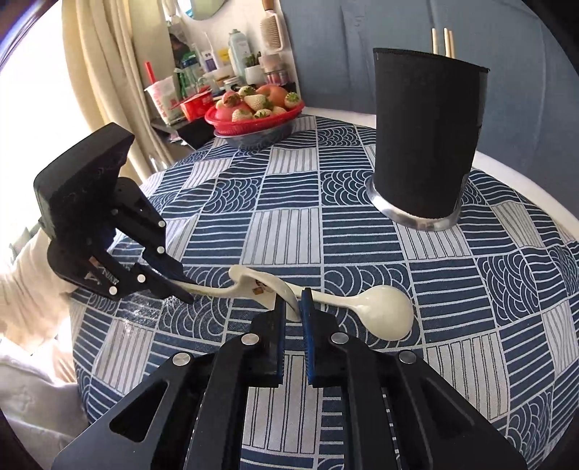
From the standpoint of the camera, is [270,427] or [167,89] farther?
[167,89]

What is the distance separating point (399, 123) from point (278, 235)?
15.0cm

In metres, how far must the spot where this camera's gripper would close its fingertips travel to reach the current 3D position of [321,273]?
0.057

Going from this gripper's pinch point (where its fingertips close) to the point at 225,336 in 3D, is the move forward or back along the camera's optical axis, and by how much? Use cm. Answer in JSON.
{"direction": "forward", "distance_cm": 2.4}

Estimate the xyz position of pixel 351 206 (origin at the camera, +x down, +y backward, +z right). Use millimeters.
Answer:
(-35, -226, 66)

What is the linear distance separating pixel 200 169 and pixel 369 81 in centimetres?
37.9

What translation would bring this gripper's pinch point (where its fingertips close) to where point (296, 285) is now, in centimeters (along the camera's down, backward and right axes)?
(-0.2, -4.0, 0.5)

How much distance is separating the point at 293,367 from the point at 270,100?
383 millimetres

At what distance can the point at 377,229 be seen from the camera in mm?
199

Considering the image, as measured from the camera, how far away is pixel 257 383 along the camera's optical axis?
0.216 ft

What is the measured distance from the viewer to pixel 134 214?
0.170 m

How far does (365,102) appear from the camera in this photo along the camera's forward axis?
396 mm

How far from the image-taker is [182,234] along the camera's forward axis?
0.239 m

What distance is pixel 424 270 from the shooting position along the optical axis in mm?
160

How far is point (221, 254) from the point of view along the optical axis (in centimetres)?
21.2

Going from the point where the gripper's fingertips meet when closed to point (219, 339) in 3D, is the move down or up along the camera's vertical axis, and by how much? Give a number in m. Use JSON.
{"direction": "down", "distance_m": 0.039}

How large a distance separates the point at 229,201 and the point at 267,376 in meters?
0.236

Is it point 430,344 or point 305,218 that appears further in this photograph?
point 305,218

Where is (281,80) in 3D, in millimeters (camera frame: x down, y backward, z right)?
(-427, -481, -19)

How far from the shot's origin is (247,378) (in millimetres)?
65

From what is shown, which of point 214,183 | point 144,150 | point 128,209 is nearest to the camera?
point 128,209

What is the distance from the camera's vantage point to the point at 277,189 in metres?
0.269

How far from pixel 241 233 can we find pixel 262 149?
20.2cm

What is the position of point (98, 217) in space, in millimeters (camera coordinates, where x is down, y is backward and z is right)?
(-21, -146, -172)

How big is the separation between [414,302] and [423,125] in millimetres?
135

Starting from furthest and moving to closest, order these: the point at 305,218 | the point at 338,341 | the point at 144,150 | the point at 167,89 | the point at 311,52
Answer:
the point at 144,150, the point at 167,89, the point at 311,52, the point at 305,218, the point at 338,341

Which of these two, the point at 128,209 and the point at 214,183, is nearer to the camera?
the point at 128,209
